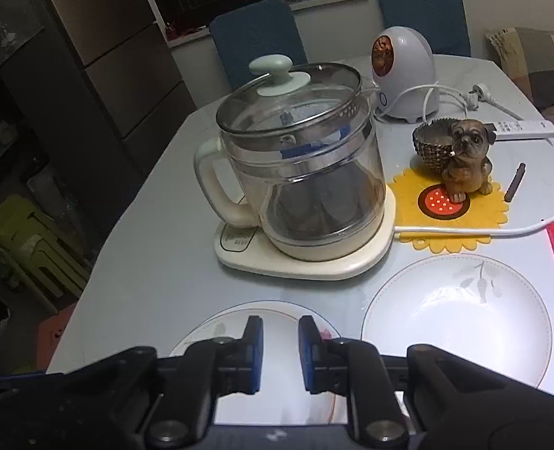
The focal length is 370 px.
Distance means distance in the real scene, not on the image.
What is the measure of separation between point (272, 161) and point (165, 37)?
1644 millimetres

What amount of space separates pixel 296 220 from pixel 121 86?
4.239 feet

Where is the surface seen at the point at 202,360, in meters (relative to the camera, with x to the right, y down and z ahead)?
(-0.019, 0.034, 0.087)

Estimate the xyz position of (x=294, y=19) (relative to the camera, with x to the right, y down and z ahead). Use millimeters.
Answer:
(71, -869, 1387)

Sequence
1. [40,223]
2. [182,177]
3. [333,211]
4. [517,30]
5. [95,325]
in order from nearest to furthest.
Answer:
[333,211], [95,325], [182,177], [517,30], [40,223]

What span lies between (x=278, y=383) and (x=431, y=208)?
29.3 centimetres

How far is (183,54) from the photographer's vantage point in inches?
64.52

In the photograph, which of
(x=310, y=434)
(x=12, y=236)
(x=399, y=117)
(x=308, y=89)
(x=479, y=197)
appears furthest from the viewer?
(x=12, y=236)

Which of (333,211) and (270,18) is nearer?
(333,211)

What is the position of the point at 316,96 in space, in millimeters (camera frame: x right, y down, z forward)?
(35, -115, 314)

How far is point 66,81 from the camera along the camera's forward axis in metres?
1.21

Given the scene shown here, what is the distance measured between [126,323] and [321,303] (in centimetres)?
27.7

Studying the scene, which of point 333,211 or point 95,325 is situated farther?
point 95,325

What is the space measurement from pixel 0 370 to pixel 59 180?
1226 millimetres

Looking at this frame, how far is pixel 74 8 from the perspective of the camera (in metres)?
1.05

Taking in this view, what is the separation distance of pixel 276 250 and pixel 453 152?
0.801ft

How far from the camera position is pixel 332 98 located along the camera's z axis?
0.31m

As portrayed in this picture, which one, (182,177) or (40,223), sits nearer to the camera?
(182,177)

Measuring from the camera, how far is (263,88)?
0.34m

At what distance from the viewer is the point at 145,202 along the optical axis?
2.309ft

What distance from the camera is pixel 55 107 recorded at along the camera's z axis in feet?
4.34

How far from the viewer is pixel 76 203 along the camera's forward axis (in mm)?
1837

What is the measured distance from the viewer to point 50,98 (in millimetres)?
1290
